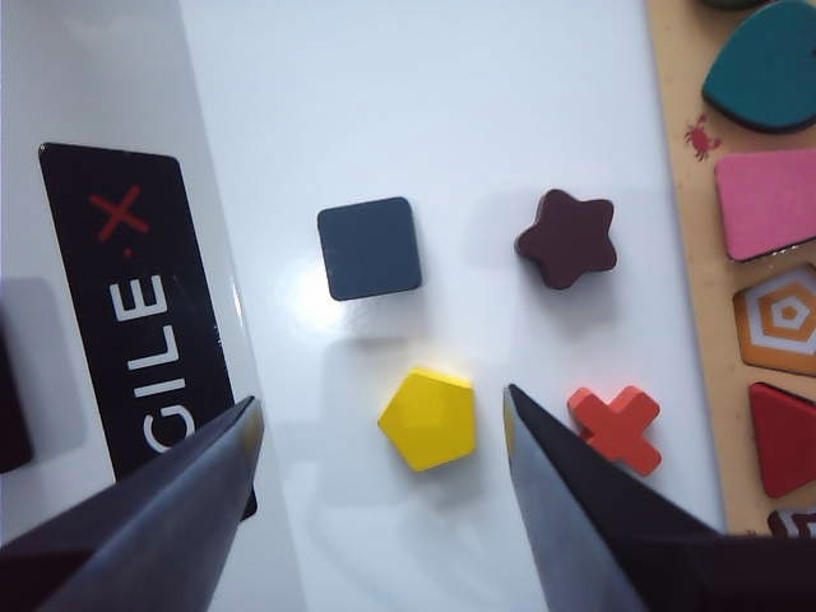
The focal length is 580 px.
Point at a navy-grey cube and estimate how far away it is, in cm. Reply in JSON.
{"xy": [370, 236], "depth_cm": 19.5}
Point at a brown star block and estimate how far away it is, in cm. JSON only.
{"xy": [568, 242], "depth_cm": 19.1}
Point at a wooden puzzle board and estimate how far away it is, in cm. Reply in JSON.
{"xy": [690, 31], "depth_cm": 18.5}
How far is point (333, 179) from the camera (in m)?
0.211
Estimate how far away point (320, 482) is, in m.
0.214
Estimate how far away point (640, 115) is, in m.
0.195
